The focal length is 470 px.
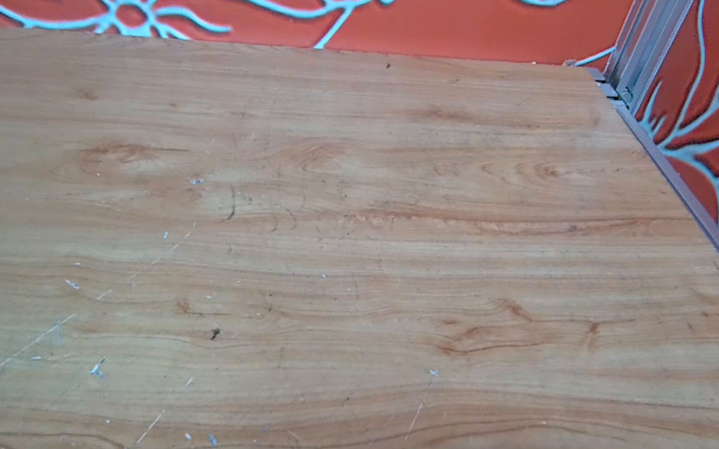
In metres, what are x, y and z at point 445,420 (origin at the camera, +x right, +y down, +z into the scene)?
(0.037, 0.078, 0.188)

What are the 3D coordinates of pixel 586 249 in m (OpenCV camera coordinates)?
(0.137, 0.015, 0.270)

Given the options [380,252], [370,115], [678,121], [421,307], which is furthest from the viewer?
[678,121]

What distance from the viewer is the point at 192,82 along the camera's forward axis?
37.3cm

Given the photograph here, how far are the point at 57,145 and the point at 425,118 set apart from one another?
0.797 feet

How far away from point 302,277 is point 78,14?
35.0cm

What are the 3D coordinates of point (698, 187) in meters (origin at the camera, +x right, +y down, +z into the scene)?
(0.273, -0.027, 0.362)

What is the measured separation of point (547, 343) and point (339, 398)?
0.347 feet

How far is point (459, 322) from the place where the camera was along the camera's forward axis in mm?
225

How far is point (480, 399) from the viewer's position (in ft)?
0.642

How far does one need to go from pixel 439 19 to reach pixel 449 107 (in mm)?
124

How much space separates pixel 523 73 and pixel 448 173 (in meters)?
0.177

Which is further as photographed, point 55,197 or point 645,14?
point 645,14

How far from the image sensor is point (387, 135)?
34.2cm

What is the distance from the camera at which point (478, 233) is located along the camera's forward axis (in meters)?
0.274

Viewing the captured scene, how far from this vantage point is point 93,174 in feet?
0.947

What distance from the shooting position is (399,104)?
374 mm

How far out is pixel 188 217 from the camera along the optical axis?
0.878 feet

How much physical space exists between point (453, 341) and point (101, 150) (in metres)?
0.240

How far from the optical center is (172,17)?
44.8cm

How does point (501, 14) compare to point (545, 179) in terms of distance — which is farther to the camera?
point (501, 14)

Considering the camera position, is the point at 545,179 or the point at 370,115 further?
the point at 370,115

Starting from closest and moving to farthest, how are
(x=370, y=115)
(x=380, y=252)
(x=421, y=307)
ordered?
(x=421, y=307), (x=380, y=252), (x=370, y=115)
